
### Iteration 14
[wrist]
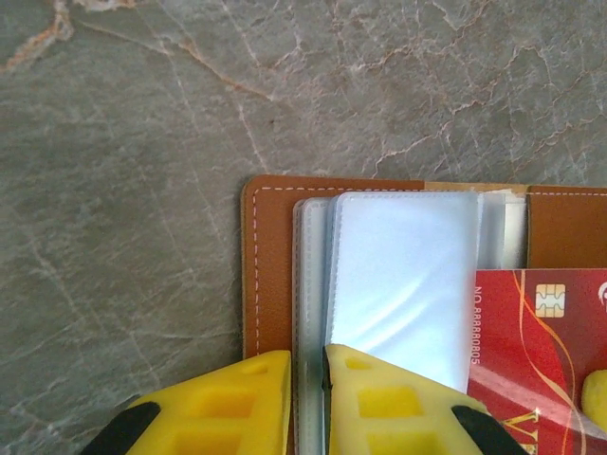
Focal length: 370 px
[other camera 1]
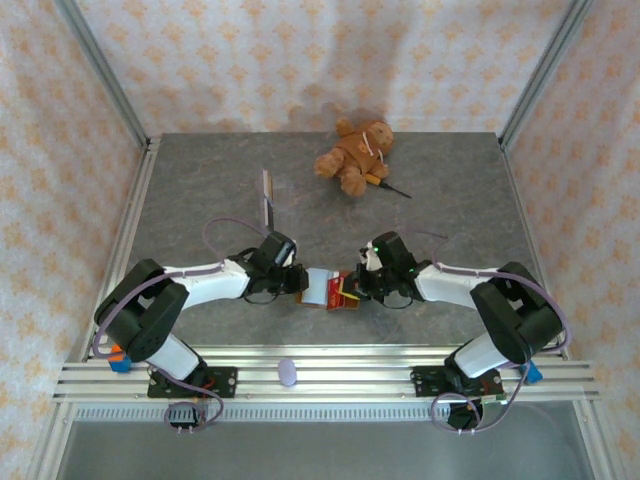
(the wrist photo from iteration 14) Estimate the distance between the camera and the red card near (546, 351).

4.5 inches


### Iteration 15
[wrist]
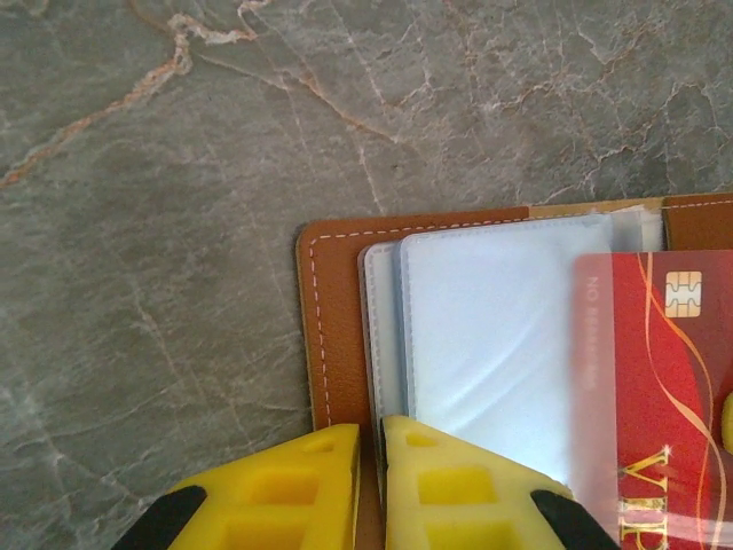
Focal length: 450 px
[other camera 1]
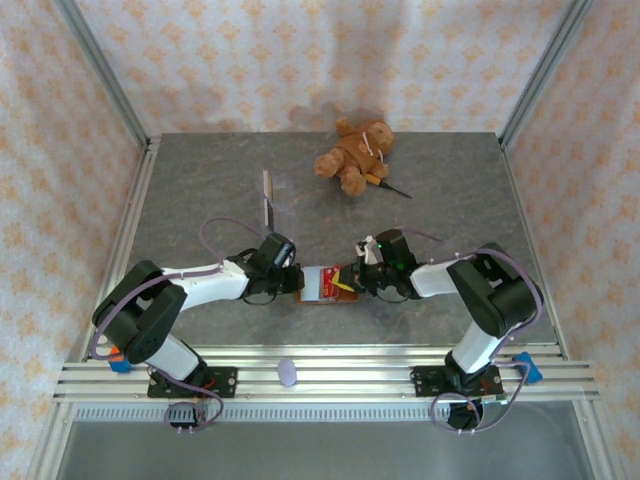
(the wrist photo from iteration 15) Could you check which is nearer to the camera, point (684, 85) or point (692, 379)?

point (692, 379)

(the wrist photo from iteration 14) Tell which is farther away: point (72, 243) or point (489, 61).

point (489, 61)

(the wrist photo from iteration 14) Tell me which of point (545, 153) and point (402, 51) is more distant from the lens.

point (545, 153)

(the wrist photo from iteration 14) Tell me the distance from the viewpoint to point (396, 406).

2.8 inches

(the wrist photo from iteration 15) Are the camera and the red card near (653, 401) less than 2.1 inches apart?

no

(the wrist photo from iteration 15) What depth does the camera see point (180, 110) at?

3.1 inches

